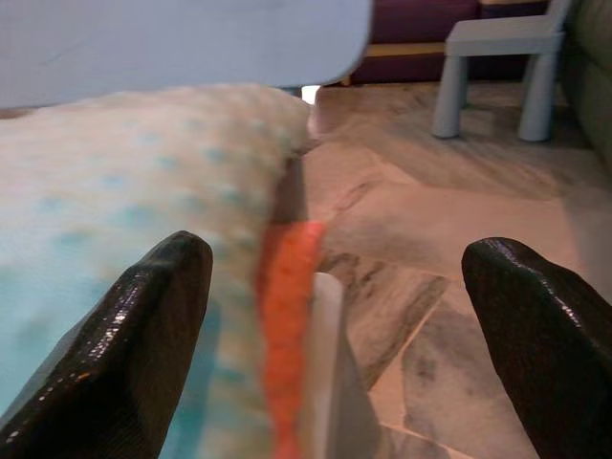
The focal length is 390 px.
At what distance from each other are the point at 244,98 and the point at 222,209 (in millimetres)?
106

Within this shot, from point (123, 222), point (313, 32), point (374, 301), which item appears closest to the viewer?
point (123, 222)

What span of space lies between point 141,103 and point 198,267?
6.28 inches

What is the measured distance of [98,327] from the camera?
0.204 feet

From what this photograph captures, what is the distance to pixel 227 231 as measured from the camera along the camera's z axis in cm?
15.0

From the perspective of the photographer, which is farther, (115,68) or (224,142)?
(115,68)

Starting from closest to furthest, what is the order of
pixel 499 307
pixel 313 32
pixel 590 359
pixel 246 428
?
pixel 590 359, pixel 499 307, pixel 246 428, pixel 313 32

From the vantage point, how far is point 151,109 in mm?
206

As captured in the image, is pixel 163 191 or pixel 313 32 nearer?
pixel 163 191

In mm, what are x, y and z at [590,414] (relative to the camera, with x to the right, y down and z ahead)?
(45, 29, 61)

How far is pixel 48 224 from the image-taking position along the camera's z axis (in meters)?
0.120

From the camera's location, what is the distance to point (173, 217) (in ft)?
0.453

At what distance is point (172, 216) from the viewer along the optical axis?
0.454 ft

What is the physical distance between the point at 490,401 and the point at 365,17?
1.897 ft

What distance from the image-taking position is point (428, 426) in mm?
576

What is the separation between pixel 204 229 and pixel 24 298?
0.188 ft

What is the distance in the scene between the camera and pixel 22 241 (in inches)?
4.44

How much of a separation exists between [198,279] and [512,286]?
0.069 meters

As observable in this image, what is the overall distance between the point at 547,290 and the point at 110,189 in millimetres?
133

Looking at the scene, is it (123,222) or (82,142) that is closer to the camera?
(123,222)

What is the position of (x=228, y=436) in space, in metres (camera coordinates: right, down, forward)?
(-0.020, 0.055, 0.102)

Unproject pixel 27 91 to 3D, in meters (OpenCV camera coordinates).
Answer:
(-0.240, -0.117, 0.335)

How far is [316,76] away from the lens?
0.283 meters
